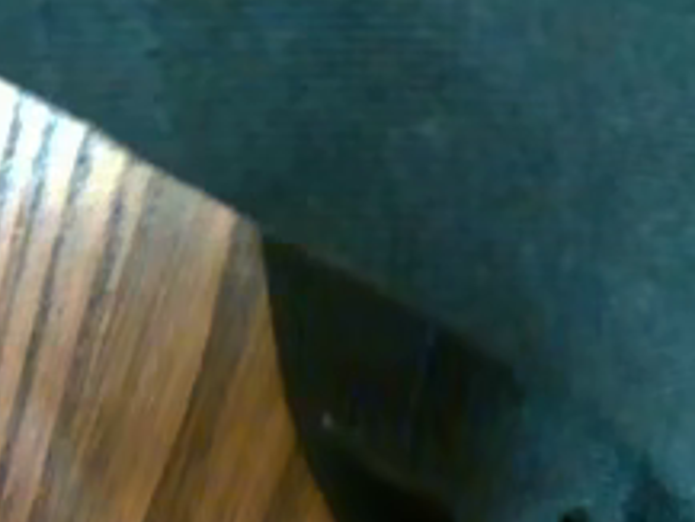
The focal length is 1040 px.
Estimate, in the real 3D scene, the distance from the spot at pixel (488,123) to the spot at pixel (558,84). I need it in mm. 7
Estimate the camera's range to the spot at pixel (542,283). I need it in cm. 8.8
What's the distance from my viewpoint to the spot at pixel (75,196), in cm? 8.8
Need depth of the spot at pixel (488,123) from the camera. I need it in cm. 8.5
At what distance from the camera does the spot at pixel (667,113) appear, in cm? 8.6
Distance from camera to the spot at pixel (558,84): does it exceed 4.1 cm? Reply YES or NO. YES
